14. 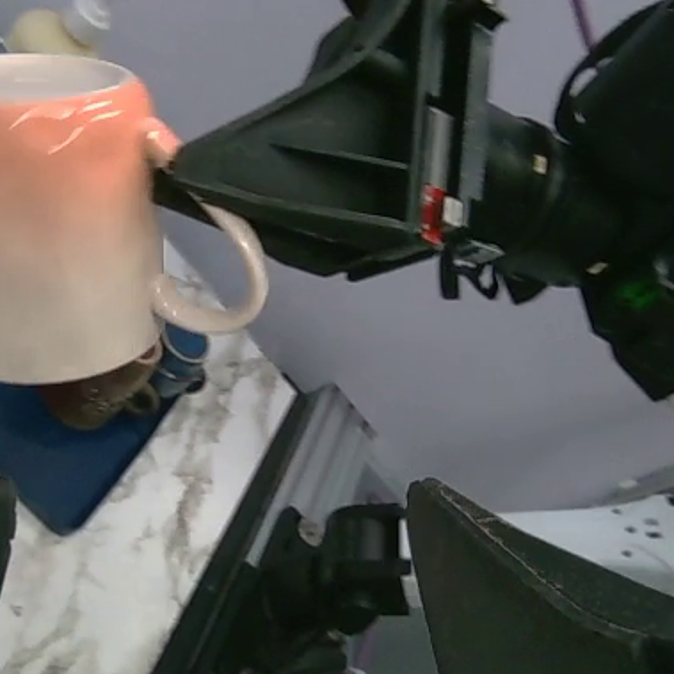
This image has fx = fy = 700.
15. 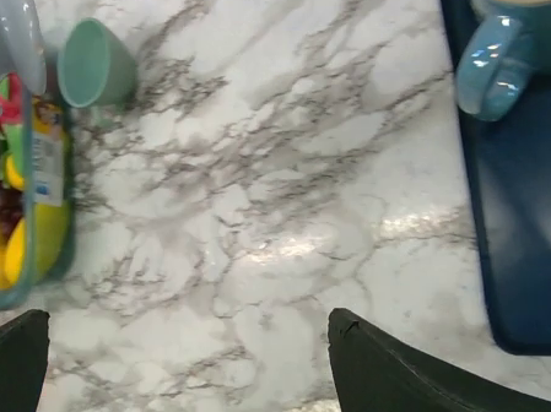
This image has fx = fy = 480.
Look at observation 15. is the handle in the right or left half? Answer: Right.
